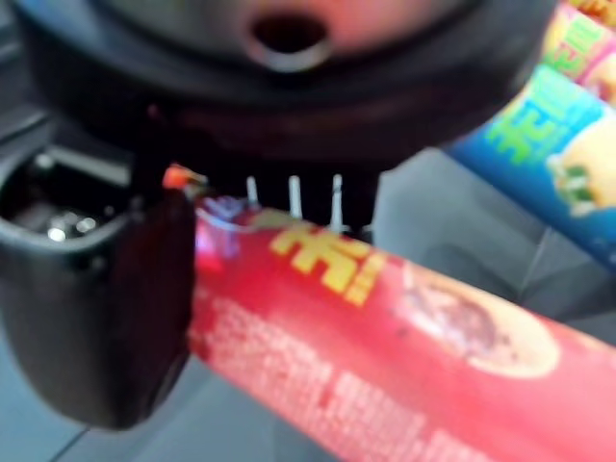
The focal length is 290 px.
What is the direct line distance between the surface at (x=215, y=289) and the surface at (x=38, y=90)?
Answer: 5.3 centimeters
Which of these two is further from the camera: the surface at (x=443, y=258), the surface at (x=38, y=90)?
Answer: The surface at (x=443, y=258)
Can you estimate how far the surface at (x=461, y=373) is from the surface at (x=464, y=301)?
Answer: 1.8 centimeters
How far is the surface at (x=461, y=373) from where the picture was taken?
Answer: 6.5 centimeters
Based on this photo, what's the distance between the surface at (x=576, y=333) and the surface at (x=23, y=353)?
Answer: 13.0 centimeters
Tell me how far into the scene the surface at (x=464, y=301) sits, measured from the camera.
Answer: 7.4 centimeters
From this vantage point, how far off is the surface at (x=215, y=289)?
Answer: 7.7 centimeters
Say the depth of the surface at (x=576, y=333).
Answer: 7.4 centimeters
